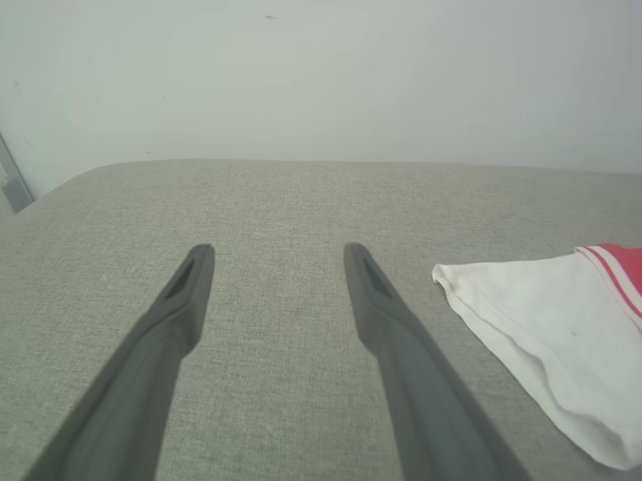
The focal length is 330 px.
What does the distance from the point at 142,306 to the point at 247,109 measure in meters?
0.459

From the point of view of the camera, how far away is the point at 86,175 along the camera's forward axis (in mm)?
422

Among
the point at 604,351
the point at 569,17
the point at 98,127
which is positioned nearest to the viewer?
the point at 604,351

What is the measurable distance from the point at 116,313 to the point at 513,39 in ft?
2.088

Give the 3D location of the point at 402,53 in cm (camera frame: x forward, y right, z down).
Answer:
(52.0, 13.0, -29.9)

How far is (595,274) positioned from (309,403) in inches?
8.99

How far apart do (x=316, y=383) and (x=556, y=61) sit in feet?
2.030

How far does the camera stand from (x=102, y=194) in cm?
35.5

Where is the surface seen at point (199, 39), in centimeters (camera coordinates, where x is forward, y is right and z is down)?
(50.9, -20.1, -33.5)

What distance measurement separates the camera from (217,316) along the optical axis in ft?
0.699

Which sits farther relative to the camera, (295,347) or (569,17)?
(569,17)

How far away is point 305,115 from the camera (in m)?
0.583

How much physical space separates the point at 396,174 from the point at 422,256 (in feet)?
0.554

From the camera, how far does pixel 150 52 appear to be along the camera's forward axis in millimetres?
521

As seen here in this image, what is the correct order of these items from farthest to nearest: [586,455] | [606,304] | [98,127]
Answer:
1. [98,127]
2. [606,304]
3. [586,455]

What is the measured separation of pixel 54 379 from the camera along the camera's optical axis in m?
0.177

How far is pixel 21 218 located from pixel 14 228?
0.090ft

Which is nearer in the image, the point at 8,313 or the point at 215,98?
the point at 8,313

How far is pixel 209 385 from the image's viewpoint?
0.179 metres

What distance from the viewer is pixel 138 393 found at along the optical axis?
0.060m

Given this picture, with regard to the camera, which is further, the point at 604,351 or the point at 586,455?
the point at 604,351

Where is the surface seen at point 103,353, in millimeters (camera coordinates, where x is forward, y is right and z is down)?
(191, -135, 71)

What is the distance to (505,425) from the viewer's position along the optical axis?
0.171 meters
